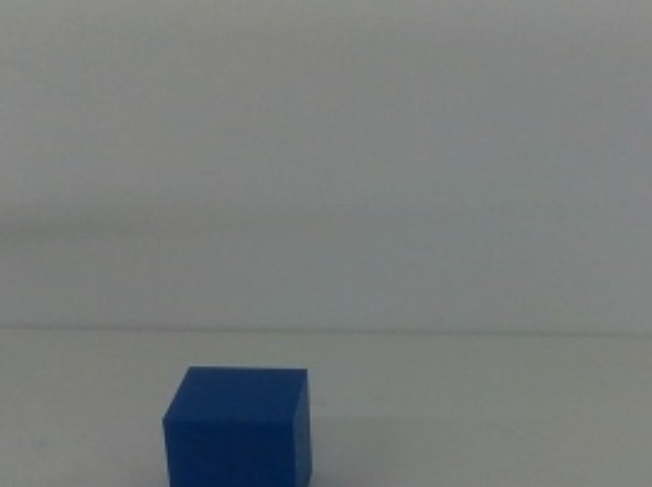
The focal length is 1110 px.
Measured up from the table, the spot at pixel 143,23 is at 174 mm.
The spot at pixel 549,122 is 128 mm above the table.
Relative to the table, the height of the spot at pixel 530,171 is 100 mm.
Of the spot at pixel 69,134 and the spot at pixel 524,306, the spot at pixel 69,134 is higher.
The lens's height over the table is 254 mm.
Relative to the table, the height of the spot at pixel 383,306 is 16 mm.
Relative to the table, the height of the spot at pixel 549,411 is 0 mm.
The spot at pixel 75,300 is 17 mm above the table.
